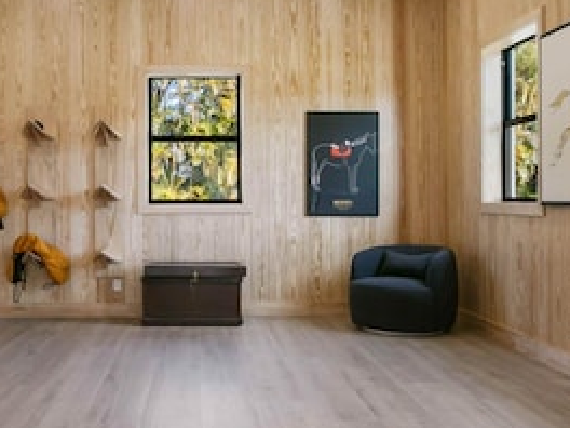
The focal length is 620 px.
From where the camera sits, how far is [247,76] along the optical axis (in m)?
6.32

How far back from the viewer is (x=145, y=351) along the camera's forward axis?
4760 mm

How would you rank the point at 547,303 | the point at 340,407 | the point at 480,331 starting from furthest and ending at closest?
the point at 480,331
the point at 547,303
the point at 340,407

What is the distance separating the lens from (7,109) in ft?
19.5

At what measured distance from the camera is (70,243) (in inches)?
238

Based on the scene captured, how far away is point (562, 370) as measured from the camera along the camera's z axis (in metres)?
4.43

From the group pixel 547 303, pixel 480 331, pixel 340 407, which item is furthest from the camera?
pixel 480 331

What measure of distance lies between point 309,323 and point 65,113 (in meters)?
3.20

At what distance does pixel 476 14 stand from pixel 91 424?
482 centimetres

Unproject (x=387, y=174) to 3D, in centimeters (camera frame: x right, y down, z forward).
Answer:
(100, -42, 656)

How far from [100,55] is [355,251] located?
3295mm

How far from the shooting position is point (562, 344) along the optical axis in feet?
14.7

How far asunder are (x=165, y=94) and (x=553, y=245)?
3802 millimetres

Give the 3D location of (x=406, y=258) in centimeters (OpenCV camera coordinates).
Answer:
(108, 40, 595)

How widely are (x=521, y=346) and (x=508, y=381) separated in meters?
0.87

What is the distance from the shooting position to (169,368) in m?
4.27

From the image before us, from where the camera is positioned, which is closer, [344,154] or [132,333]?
[132,333]

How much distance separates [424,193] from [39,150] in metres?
3.96

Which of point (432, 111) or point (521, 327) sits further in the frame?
point (432, 111)

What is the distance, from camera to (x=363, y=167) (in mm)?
6492

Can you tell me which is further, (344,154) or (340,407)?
(344,154)

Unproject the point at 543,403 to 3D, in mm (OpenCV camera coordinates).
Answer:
(1418, 1060, 3776)

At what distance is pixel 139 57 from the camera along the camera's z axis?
6.15m
